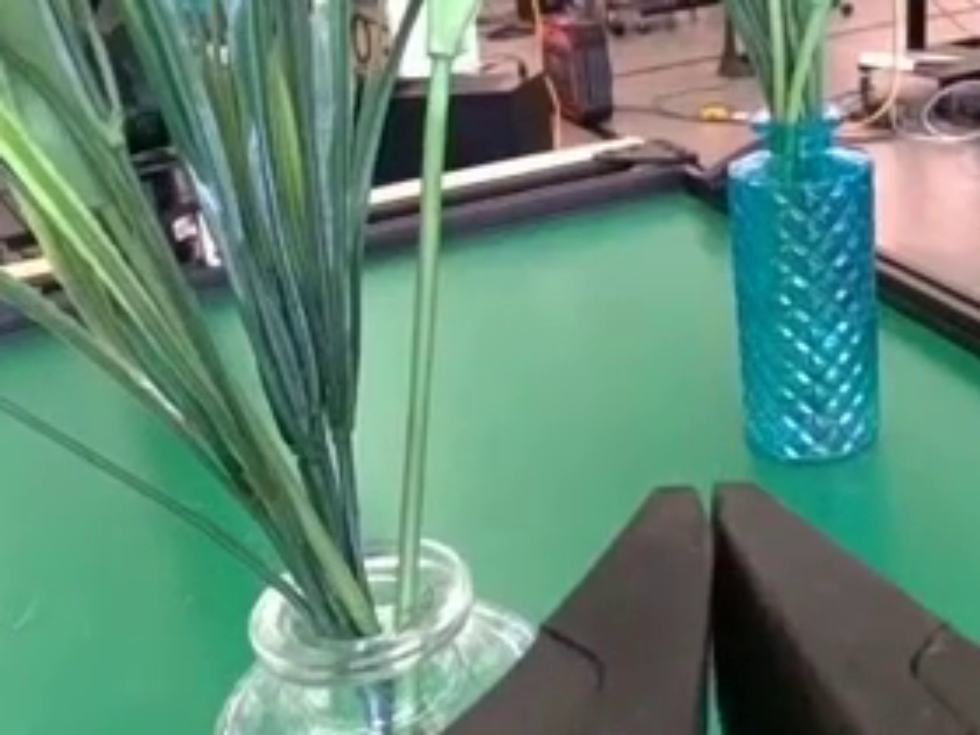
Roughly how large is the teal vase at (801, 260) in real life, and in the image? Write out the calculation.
Physical span ≈ 13.2 cm
Edge pixels: (798, 128), (807, 464)
Apparent span = √((807 - 798)² + (464 - 128)²) = 336 px
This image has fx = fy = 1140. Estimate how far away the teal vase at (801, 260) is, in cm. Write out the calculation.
Depth = focal length · physical span / apparent span = 1140 · 13.2 / 336 = 44.8 cm
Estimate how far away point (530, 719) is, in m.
0.064
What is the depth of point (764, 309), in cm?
44.2
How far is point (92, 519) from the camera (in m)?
0.481
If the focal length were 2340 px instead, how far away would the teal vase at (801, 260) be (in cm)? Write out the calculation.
Depth = focal length · physical span / apparent span = 2340 · 13.2 / 336 = 91.9 cm
